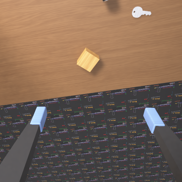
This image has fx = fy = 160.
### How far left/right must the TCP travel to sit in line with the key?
11.6 cm right

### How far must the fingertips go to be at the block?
27.6 cm

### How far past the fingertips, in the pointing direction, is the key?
29.4 cm

